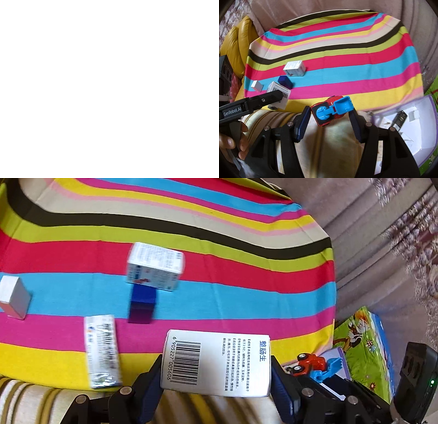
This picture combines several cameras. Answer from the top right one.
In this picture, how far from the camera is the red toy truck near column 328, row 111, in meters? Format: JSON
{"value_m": 0.098}

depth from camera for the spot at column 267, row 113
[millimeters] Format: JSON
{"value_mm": 192}

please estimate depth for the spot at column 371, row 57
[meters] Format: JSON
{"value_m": 0.273}

